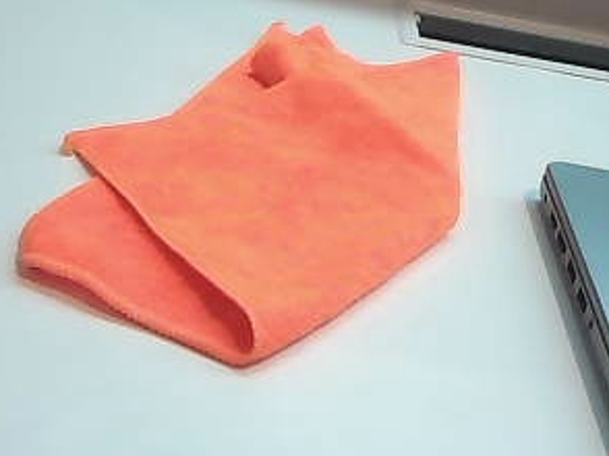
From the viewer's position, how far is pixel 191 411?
319 mm

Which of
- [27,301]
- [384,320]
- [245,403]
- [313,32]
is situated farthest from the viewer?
[313,32]

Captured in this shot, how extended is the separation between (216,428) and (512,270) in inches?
6.72

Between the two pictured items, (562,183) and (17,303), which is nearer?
(17,303)

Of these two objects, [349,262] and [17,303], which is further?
[349,262]

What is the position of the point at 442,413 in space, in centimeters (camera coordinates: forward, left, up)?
(34.0, -4.9, -6.6)

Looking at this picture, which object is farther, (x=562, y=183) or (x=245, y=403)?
(x=562, y=183)

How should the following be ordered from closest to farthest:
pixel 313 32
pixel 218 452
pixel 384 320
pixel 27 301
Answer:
pixel 218 452 → pixel 27 301 → pixel 384 320 → pixel 313 32

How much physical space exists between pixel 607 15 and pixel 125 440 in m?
0.568

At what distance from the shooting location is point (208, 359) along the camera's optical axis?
0.342 metres

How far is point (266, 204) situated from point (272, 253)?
4.0cm

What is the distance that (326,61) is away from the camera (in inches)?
20.62

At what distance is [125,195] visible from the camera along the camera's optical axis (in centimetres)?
40.5

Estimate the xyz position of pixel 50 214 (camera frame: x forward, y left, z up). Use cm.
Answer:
(38.1, 10.2, 0.6)

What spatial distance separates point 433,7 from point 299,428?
0.469m

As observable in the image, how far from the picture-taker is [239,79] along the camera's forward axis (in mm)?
520

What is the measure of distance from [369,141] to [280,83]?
0.220 feet

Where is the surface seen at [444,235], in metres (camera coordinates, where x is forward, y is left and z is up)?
(0.433, -0.064, -0.003)

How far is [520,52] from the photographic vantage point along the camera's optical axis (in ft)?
2.176

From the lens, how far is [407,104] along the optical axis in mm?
515

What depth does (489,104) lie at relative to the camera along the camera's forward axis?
576mm

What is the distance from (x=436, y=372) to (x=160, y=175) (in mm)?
154

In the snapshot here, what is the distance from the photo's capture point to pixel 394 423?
332 mm
